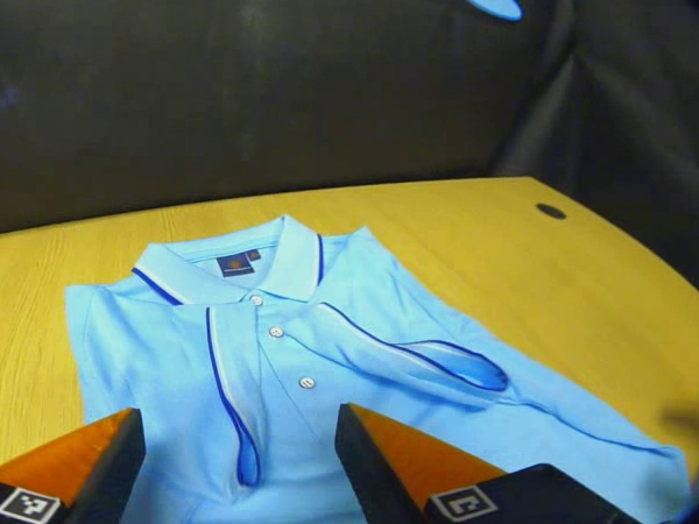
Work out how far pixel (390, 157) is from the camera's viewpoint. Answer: Approx. 48.2 centimeters.
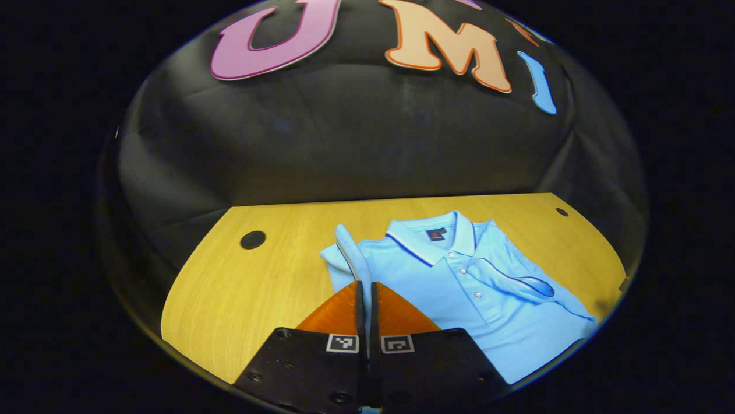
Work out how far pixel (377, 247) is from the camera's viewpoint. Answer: Approx. 26.6 centimeters.
